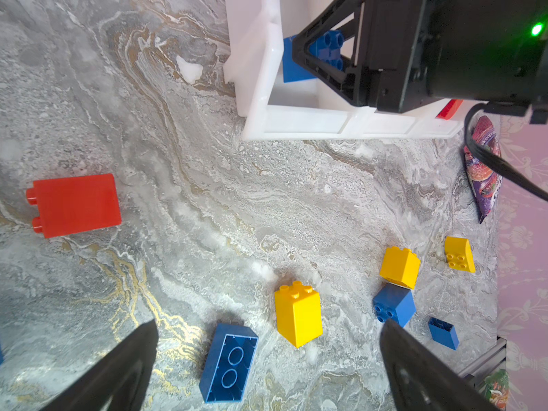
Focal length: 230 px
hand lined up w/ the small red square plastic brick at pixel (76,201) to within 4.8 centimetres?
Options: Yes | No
No
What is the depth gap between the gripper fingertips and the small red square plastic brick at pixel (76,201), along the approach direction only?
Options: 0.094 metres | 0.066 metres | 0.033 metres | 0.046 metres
0.066 metres
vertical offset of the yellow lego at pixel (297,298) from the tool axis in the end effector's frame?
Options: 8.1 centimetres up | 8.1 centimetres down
8.1 centimetres down
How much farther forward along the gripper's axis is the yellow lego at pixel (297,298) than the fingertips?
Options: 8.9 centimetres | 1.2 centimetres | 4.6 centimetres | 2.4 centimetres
8.9 centimetres
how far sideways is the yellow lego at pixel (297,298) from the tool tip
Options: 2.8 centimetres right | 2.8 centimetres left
2.8 centimetres right
